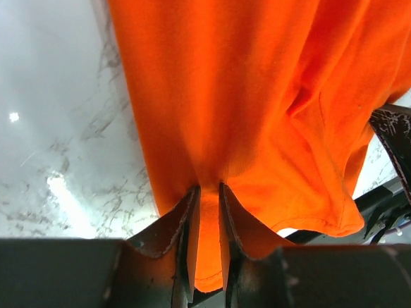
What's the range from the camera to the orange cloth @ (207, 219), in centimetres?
16 cm
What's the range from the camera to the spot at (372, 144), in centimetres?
22 cm
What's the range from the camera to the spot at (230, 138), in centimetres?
13 cm
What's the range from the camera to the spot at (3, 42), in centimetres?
7 cm
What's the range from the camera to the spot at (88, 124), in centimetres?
10 cm
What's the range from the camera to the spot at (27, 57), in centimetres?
8 cm
